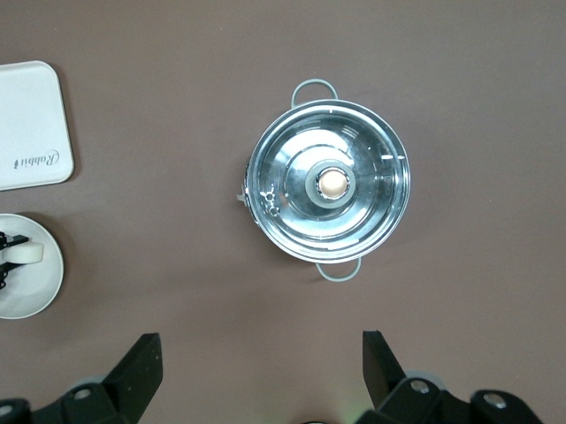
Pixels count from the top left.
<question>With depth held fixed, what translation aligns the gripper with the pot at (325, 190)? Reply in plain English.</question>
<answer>In its own frame, the gripper should go toward the pot at (325, 190) by 67 millimeters to the right and 56 millimeters up.</answer>
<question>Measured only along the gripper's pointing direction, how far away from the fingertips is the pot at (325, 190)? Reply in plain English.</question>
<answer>Moving straight along its axis, the tool tip reaches the level of the pot at (325, 190) after 306 millimeters.</answer>
